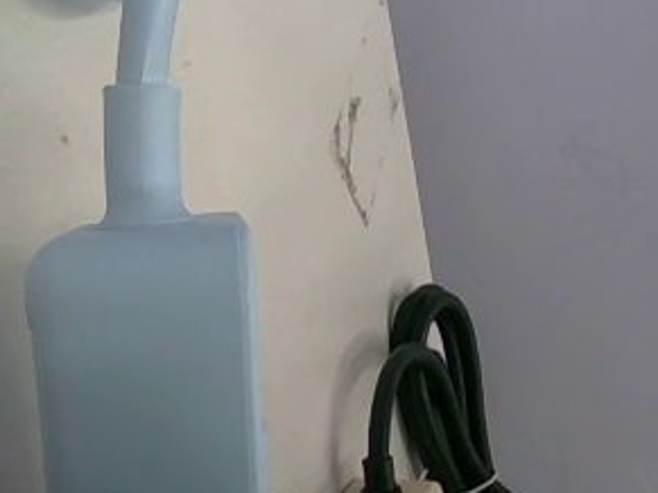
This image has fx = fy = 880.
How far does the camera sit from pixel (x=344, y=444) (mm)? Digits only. 298
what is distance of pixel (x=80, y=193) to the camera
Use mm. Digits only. 171
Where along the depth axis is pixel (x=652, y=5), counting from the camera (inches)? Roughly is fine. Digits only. 17
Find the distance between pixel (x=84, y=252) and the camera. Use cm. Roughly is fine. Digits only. 10
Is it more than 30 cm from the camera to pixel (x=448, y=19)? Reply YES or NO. YES
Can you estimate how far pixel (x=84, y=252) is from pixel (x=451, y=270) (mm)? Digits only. 401
